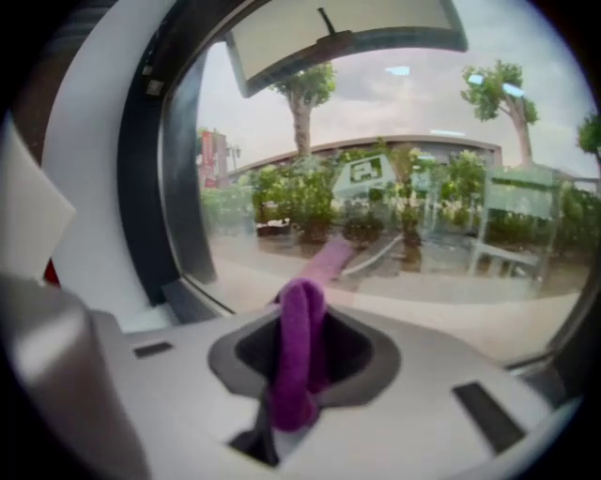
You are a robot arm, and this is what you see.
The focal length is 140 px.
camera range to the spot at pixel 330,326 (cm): 8.5
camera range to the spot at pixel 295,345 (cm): 7.3
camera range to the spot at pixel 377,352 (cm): 4.6
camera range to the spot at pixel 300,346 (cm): 7.3
